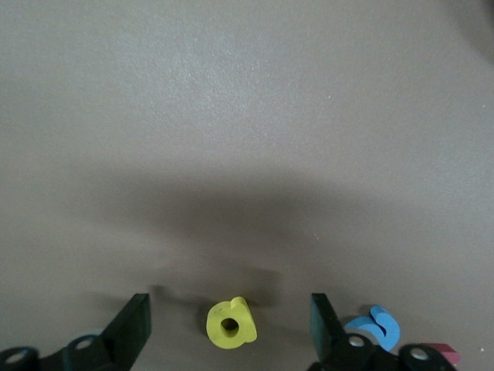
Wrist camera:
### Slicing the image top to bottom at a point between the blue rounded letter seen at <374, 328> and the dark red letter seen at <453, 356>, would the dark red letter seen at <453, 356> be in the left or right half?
Right

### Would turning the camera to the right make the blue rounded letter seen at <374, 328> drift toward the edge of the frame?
No

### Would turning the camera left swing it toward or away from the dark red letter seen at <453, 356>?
Away from

